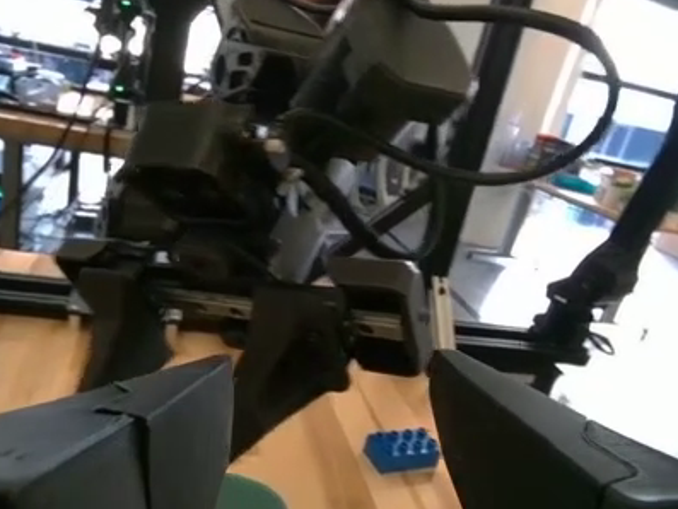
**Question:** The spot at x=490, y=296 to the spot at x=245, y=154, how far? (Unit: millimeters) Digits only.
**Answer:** 3456

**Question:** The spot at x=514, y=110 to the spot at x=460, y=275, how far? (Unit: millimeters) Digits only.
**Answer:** 1277

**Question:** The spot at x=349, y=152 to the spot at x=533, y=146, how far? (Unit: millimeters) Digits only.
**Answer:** 4226

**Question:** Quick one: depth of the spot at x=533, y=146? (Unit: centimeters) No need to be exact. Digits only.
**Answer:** 419

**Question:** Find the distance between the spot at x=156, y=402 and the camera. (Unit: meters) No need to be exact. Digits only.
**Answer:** 0.07

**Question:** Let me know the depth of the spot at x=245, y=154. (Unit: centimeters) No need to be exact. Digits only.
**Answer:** 22

